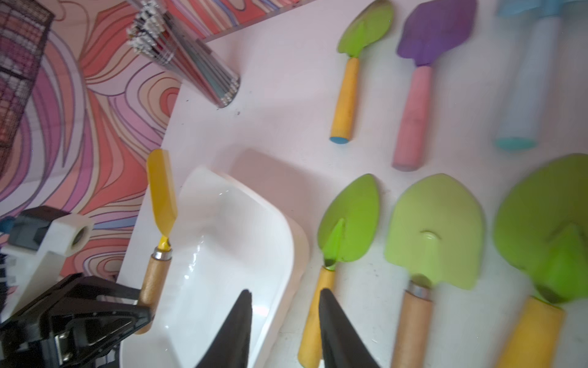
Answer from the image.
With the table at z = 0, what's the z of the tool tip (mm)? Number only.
167
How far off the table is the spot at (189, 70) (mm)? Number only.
100
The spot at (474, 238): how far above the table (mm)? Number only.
0
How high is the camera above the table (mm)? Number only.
256
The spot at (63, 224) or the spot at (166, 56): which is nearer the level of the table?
spot at (166, 56)
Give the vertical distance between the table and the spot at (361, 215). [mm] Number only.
21
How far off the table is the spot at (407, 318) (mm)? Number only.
19
